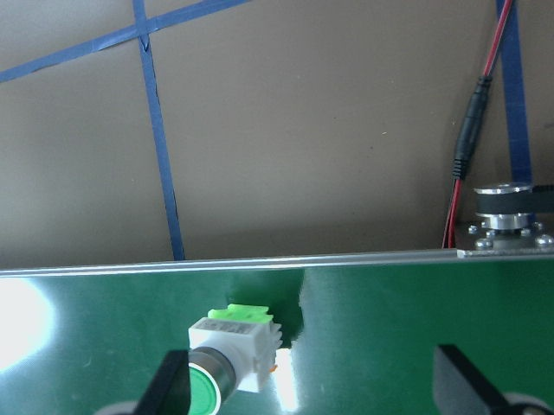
the surface at (37, 16) depth estimate: 340 mm
deeper of the surface at (113, 169) and the button located at (231, 349): the surface at (113, 169)
closest to lens, the surface at (280, 125) or the surface at (241, 300): the surface at (241, 300)
